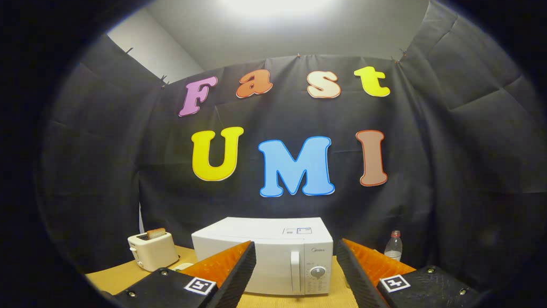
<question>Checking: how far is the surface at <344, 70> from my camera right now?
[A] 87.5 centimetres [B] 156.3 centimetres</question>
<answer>[A]</answer>
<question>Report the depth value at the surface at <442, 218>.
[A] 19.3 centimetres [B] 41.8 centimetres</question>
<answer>[B]</answer>
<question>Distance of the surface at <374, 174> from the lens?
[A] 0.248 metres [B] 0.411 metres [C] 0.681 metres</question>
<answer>[C]</answer>
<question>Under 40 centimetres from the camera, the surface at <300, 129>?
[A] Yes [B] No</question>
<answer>[B]</answer>
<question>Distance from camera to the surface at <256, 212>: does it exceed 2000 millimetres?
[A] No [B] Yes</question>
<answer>[A]</answer>
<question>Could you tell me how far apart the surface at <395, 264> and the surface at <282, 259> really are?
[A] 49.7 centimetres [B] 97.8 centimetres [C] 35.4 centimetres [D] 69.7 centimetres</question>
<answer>[C]</answer>
